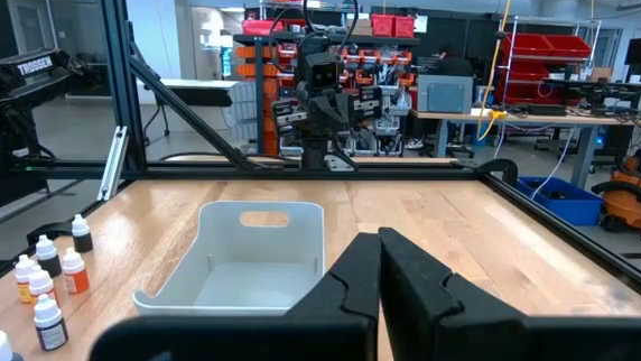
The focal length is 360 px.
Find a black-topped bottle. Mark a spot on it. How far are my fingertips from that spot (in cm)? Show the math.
Where the fingertips would meet: pixel (377, 240), depth ≈ 10.9 cm
Black-topped bottle: pixel (80, 227), depth ≈ 45.1 cm
Ahead = object depth − fingertip depth = 45.1 − 10.9 = 34.2 cm
Right of the fingertips ≈ -34.0 cm
Down from the fingertips ≈ 4.2 cm
Distance = √(ahead² + right² + down²) = √(34.2² + (-34.0)² + 4.2²) = 48.4 cm
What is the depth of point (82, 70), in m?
0.86
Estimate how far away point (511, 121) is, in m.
2.36
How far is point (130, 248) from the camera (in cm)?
47.3
